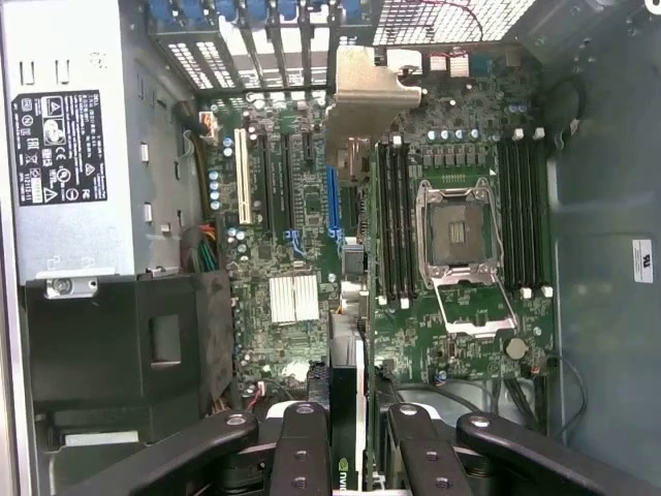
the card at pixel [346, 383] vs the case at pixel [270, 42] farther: the case
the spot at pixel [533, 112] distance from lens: 15.2 in
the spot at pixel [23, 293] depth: 9.2 in
